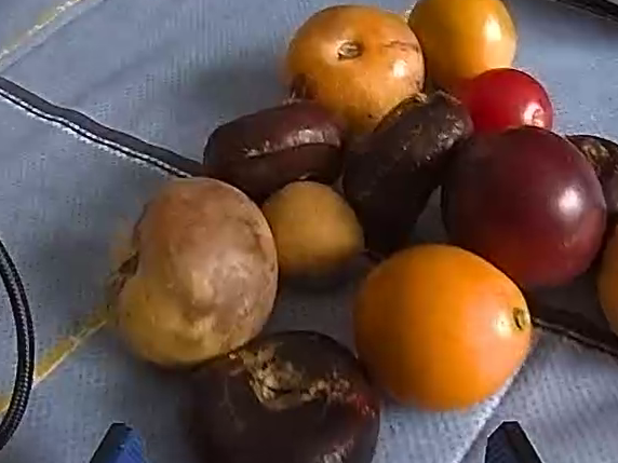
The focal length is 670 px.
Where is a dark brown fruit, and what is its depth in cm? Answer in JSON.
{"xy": [281, 414], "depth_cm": 13.5}
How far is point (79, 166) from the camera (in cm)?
22.0
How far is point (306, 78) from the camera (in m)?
0.198
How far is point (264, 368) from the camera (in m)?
0.146
